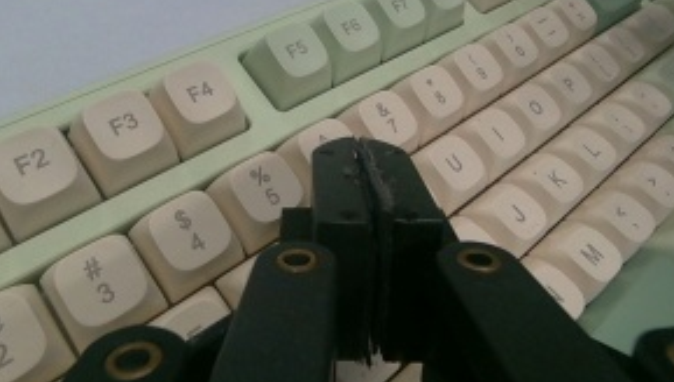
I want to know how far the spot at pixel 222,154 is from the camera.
11.6 centimetres
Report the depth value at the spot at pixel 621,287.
13.4 centimetres
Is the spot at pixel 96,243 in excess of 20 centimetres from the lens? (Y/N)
N
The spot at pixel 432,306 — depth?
7.6 centimetres
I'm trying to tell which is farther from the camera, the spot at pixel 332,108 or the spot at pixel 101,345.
The spot at pixel 332,108
